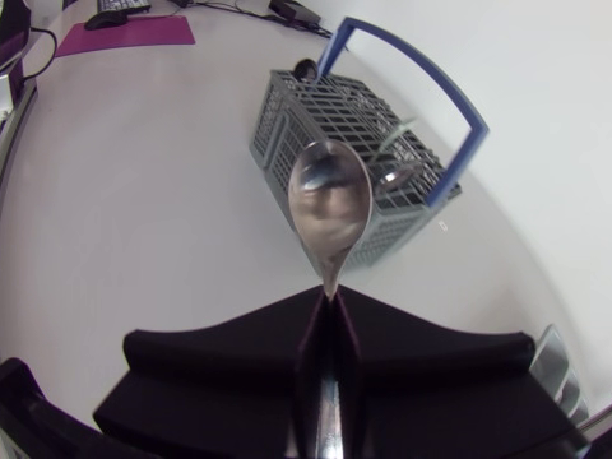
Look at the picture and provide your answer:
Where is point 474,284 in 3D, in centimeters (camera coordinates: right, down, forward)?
(25.9, 9.0, 39.0)

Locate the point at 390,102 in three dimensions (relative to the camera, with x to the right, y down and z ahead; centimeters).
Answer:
(22.0, -33.6, 69.2)

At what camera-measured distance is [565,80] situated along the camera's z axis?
0.368 metres

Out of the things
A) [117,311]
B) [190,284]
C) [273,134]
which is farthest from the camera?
[273,134]

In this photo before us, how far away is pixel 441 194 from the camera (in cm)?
23.3

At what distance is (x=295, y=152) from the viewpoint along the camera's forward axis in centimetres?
29.6

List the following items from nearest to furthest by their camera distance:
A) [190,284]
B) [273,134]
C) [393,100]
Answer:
[190,284] → [273,134] → [393,100]

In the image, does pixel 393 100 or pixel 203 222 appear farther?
pixel 393 100

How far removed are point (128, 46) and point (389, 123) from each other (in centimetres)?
56.7

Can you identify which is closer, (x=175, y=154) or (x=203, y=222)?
(x=203, y=222)

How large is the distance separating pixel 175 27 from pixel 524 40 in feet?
2.808

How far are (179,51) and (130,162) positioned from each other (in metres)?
0.353

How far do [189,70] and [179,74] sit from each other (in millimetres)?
28

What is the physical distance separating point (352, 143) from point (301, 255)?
131 millimetres

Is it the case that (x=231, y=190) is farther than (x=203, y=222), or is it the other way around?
(x=231, y=190)

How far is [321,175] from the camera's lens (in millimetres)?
88

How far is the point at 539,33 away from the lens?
0.372m

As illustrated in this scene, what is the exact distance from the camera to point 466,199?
0.536 meters

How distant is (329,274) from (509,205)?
2.209 ft

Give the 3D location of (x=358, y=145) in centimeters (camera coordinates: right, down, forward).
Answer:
(4.9, -7.8, 26.1)

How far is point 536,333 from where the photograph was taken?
1.240ft

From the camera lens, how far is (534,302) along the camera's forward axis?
1.406 feet

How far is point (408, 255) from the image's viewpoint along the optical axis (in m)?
0.376
